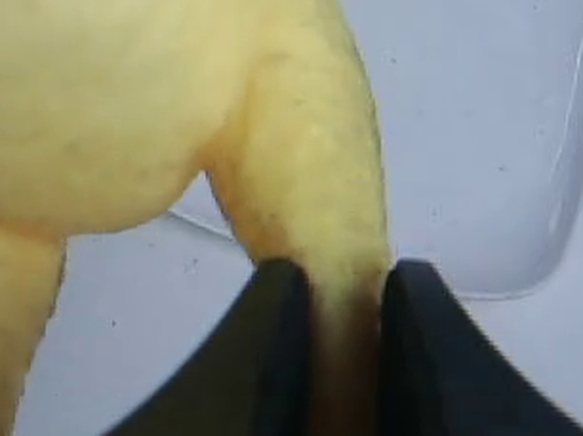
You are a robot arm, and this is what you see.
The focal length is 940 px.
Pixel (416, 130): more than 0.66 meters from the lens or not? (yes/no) No
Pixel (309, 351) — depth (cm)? ~11.5 centimeters
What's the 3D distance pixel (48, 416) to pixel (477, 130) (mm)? ~256 millimeters
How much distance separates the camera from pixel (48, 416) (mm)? ~441 millimeters
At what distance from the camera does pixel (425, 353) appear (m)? ~0.093 meters
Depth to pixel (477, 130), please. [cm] ~50.3 centimeters
